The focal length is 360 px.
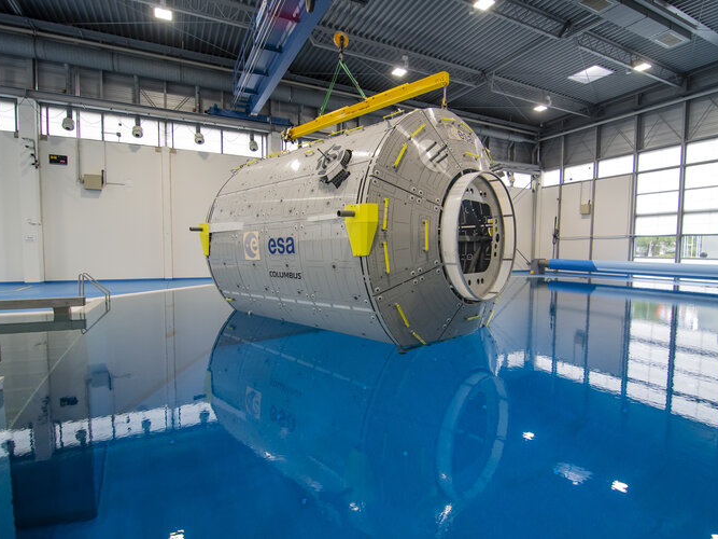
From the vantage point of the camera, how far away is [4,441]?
243 centimetres

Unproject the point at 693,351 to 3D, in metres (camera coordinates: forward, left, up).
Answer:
(4.33, -4.17, -1.02)

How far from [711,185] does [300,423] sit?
18394mm

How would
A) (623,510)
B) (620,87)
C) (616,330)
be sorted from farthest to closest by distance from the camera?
(620,87) → (616,330) → (623,510)

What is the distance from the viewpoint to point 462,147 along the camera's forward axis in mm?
4546

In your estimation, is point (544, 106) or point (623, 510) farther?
point (544, 106)

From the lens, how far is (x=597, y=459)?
2179 mm

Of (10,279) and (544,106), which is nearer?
(10,279)

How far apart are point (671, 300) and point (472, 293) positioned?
26.4 ft

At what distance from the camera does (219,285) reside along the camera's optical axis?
6.59 m

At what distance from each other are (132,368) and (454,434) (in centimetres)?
337

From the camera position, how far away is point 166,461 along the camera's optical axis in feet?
7.44

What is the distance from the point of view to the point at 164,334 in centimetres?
533

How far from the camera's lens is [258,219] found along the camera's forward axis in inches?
202

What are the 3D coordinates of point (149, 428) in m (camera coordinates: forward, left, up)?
(2.66, 1.50, -1.14)

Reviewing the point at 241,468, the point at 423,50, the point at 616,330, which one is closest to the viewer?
the point at 241,468

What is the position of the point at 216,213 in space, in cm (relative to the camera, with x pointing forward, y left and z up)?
(617, 237, 93)

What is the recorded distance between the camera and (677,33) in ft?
33.3

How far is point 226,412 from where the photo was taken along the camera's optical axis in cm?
293

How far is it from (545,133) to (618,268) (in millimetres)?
10046

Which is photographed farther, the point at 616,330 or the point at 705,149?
the point at 705,149

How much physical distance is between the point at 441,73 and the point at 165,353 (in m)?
5.44

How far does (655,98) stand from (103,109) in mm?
21465
